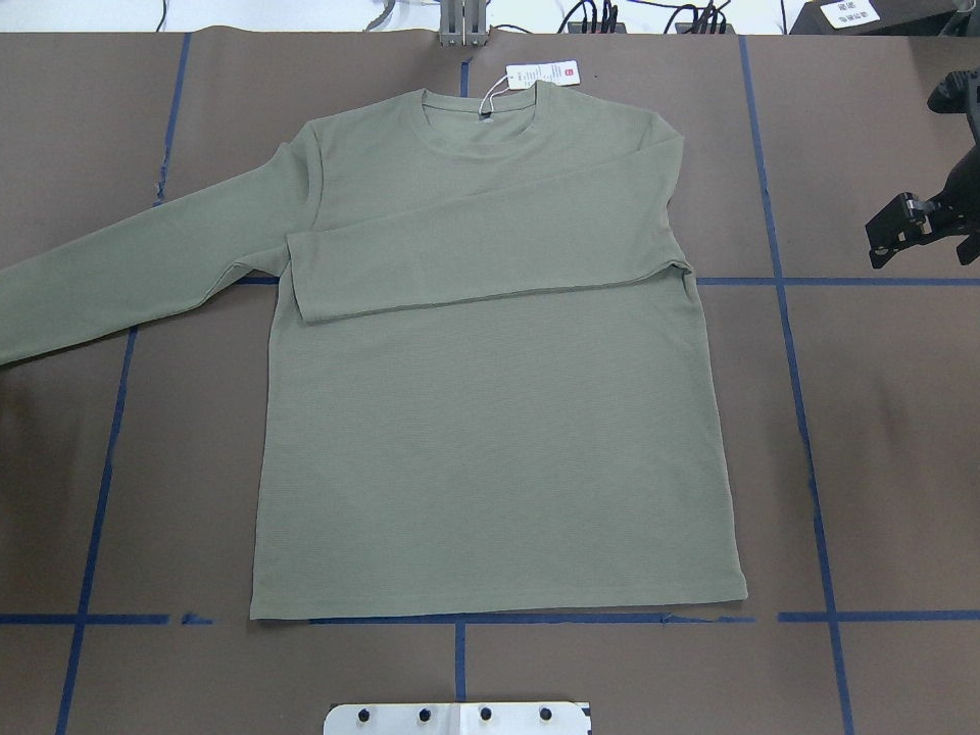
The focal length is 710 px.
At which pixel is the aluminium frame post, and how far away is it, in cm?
(460, 22), 98.9 cm
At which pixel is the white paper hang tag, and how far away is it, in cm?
(561, 71), 101.8 cm
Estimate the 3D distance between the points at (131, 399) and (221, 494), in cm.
16.4
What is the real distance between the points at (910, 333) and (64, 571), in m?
1.020
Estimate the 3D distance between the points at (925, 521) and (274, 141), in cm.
93.2
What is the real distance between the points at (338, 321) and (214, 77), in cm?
41.7
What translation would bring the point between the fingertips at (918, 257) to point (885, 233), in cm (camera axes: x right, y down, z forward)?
-7.2, -1.3, -6.8
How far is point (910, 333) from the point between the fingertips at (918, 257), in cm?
18.3
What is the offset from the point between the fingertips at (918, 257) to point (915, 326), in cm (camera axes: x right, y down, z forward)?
8.9, 6.2, 15.2
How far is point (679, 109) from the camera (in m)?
0.994
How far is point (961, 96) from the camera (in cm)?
61.2
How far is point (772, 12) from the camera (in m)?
1.202
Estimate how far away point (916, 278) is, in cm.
90.5
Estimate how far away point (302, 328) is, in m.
0.873
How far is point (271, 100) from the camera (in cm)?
99.1
